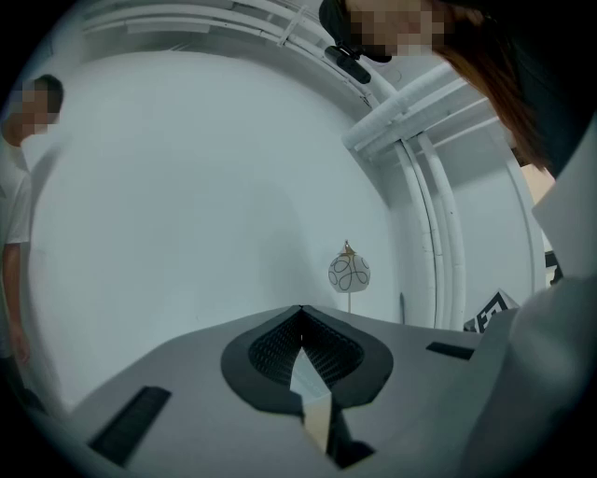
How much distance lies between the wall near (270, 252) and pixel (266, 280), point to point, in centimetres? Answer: Close to 10.4 centimetres.
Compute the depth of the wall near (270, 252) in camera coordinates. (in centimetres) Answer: 51.8 centimetres, roughly.
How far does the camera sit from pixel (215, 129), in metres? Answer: I'd say 0.471 metres.
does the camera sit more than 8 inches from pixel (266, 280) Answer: Yep.
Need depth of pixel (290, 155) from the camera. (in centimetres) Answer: Around 65.5 centimetres.
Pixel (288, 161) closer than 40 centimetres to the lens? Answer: Nope.
